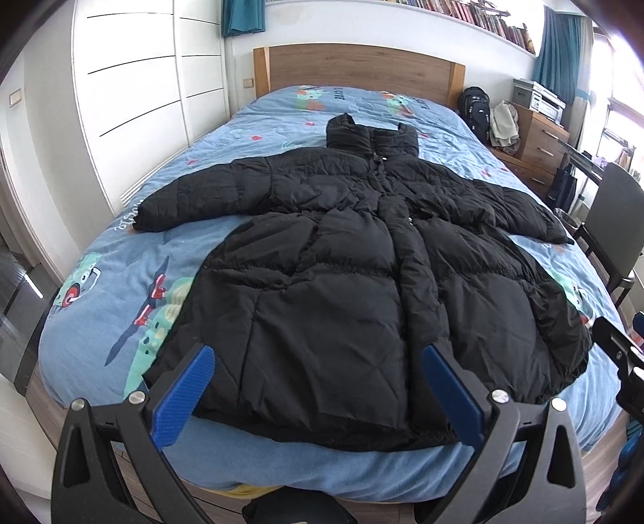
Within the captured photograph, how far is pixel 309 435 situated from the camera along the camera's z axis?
19.5 centimetres

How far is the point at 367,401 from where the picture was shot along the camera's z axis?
0.615ft

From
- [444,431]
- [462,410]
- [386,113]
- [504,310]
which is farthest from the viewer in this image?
[386,113]

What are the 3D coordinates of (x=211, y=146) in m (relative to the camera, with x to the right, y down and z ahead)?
(-0.412, -0.483, 0.806)

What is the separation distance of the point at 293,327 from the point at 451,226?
11.53 inches

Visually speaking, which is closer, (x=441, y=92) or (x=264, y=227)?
(x=264, y=227)

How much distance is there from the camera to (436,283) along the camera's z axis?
0.942ft

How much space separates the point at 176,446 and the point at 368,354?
0.239 m

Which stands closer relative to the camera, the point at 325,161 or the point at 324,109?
the point at 325,161

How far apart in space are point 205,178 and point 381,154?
0.453 metres

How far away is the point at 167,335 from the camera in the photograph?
258 millimetres

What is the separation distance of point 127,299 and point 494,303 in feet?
1.814

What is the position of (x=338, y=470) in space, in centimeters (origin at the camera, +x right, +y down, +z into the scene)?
(2.1, 20.7, 19.6)

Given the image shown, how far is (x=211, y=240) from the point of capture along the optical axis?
422 mm

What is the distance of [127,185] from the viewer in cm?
82.1

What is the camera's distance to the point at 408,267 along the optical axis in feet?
0.950

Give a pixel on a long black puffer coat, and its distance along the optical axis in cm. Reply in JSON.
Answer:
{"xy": [362, 258], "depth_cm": 29.4}

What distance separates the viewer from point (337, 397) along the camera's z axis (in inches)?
7.51
